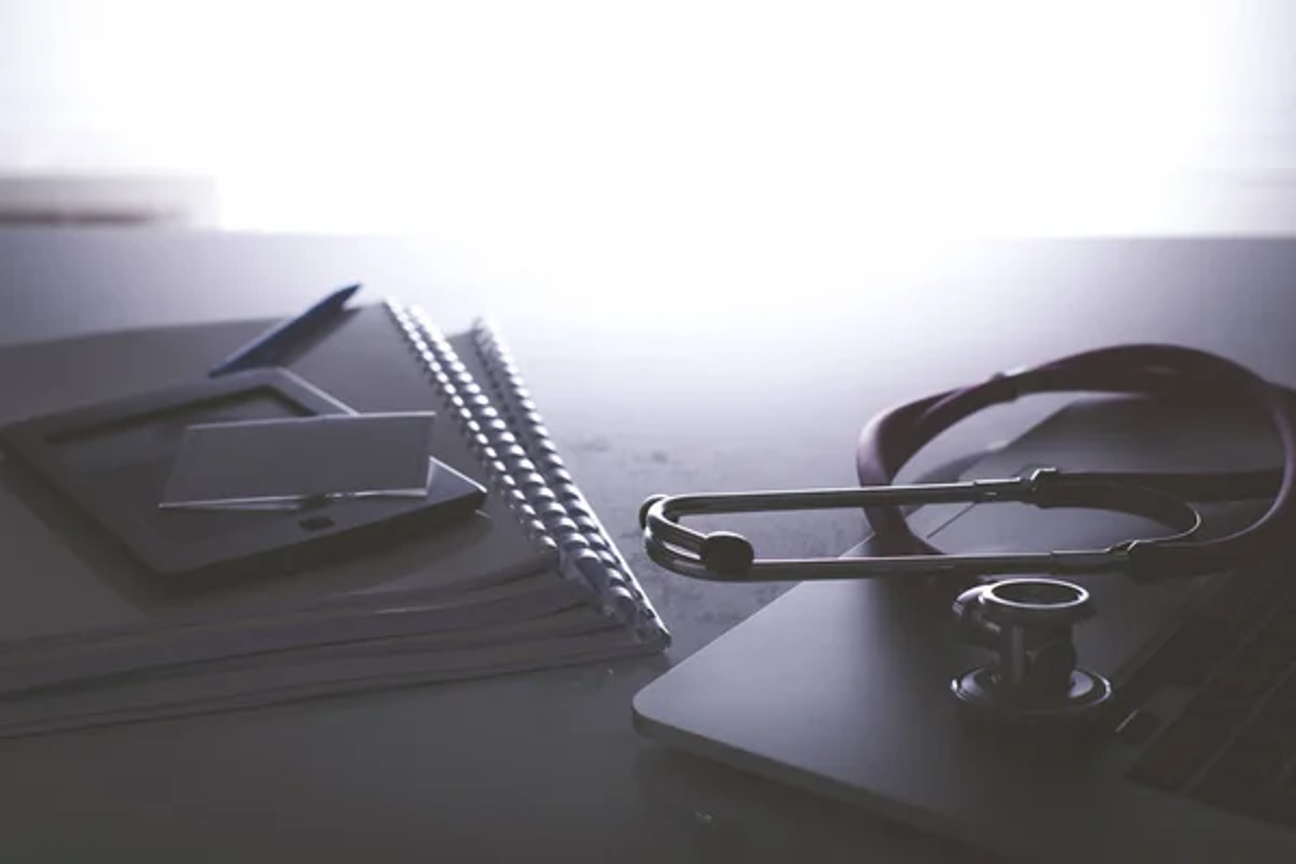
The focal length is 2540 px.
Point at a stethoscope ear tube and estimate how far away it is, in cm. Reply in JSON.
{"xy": [981, 491], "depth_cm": 76.7}
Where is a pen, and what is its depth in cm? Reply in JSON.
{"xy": [286, 335], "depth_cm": 105.6}
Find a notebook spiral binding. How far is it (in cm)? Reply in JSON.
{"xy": [521, 474], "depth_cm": 84.6}
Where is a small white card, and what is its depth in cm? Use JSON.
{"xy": [301, 461], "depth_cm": 83.0}
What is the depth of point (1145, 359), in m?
0.942
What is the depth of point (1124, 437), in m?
0.915
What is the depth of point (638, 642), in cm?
74.3
